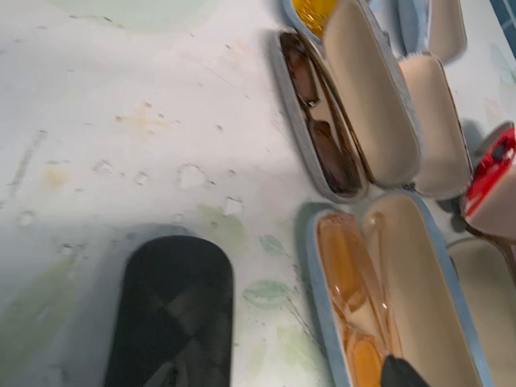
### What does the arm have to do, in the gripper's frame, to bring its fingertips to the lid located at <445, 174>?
15.5 centimetres to the right, 4.9 centimetres down, 21.6 centimetres forward

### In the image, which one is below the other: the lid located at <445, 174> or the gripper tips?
The gripper tips

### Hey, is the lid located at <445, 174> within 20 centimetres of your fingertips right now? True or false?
False

